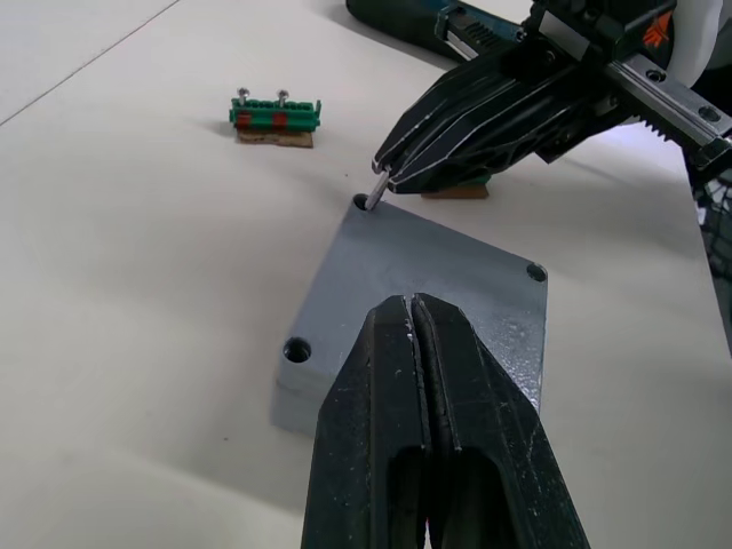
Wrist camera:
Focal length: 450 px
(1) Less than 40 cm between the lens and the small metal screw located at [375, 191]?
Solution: yes
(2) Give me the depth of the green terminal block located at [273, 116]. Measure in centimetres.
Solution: 23.6 cm
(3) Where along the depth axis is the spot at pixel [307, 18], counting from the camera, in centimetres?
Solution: 33.0 cm
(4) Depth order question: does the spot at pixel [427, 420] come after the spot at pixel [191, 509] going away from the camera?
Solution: no
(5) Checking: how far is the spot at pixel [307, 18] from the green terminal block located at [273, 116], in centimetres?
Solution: 14.2 cm
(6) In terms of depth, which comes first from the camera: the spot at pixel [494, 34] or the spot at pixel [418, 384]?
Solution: the spot at pixel [418, 384]
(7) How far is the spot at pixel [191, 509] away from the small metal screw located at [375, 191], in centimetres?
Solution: 11.6 cm
